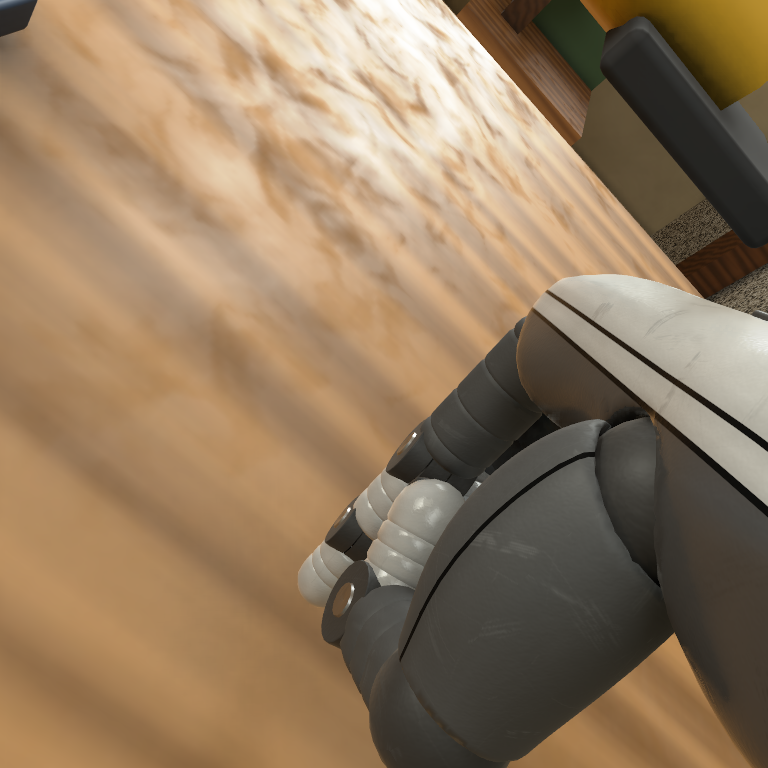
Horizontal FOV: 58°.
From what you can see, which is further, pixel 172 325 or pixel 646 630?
pixel 172 325

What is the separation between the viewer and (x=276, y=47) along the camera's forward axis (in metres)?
0.33

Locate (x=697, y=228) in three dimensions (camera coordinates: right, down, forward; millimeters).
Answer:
(1439, -714, 3168)

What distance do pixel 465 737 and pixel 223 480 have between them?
0.391 ft

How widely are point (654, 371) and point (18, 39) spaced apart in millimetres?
231

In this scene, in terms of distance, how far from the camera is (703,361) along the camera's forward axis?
3.21 inches

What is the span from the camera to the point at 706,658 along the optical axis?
0.223ft

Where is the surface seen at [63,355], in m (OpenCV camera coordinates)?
(-0.084, -0.007, 0.181)

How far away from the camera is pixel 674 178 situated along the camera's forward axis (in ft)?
11.16

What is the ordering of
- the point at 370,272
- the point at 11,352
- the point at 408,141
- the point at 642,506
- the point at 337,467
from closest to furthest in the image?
the point at 642,506, the point at 11,352, the point at 337,467, the point at 370,272, the point at 408,141

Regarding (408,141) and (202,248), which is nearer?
(202,248)

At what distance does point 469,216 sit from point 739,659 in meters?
0.34

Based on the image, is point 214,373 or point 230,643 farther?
point 214,373

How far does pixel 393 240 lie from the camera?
31.4 centimetres

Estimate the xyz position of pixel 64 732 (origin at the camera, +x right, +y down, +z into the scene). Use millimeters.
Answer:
(-65, 71, 141)

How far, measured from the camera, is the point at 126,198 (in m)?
0.22

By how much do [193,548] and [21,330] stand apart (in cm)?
7.1

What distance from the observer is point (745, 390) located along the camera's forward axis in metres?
0.07

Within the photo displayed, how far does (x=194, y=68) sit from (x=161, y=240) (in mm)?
98

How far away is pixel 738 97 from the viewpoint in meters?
0.10

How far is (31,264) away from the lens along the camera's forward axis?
187mm

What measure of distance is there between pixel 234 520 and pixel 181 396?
0.128 ft

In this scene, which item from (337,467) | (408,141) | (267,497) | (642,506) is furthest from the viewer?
(408,141)
